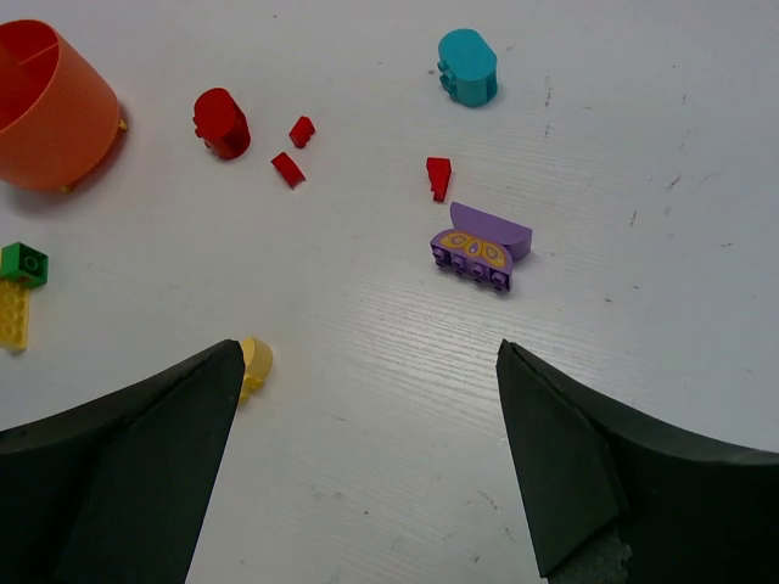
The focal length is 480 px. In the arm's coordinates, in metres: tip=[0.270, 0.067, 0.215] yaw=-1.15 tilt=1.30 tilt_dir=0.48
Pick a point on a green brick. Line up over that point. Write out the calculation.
Green brick: pixel (22, 264)
Going straight down, the gripper lands at: (443, 435)
Offset right in the image ≈ -0.385 m
Offset up in the image ≈ 0.157 m
Image right, in the arm's axes = (cos(yaw), sin(yaw)) = (cos(-1.15), sin(-1.15)) = (0.408, -0.913)
Image up, in the arm's axes = (-sin(yaw), cos(yaw)) = (0.913, 0.408)
Move = offset right × image right + offset up × image up = -0.385 × (0.408, -0.913) + 0.157 × (0.913, 0.408) = (-0.014, 0.416) m
New position = tip + move = (0.270, 0.067) + (-0.014, 0.416) = (0.256, 0.483) m
Distance to move = √((-0.014)² + 0.416²) = 0.416 m
Lined up to begin with (within 0.02 m)? 0.416 ≥ 0.02, so no
